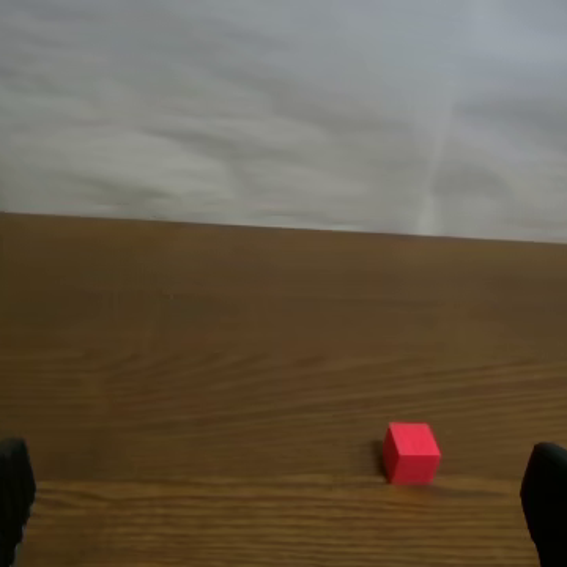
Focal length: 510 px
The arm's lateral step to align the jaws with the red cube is 7.4 centimetres right.
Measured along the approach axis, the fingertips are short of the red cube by 16.9 centimetres.
